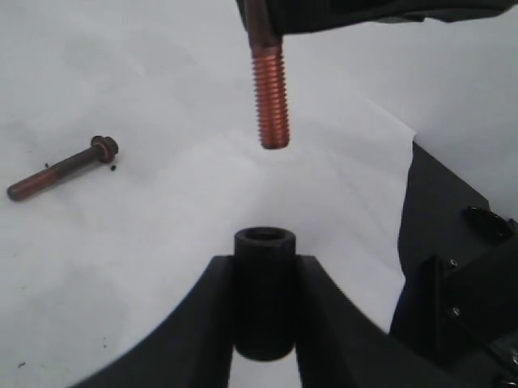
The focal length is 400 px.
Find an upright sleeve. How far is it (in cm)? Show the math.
Location: (265, 303)
Edges: (264, 227), (264, 360)
Size in the image = 360 − 227 = 133 px
Real size ≈ 3.6 cm
Depth = focal length × real size ÷ size in the image = 400 × 3.6 ÷ 133 = 10.8 cm
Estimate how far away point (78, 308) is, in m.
0.20
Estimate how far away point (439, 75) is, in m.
0.61
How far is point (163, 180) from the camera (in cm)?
29.2
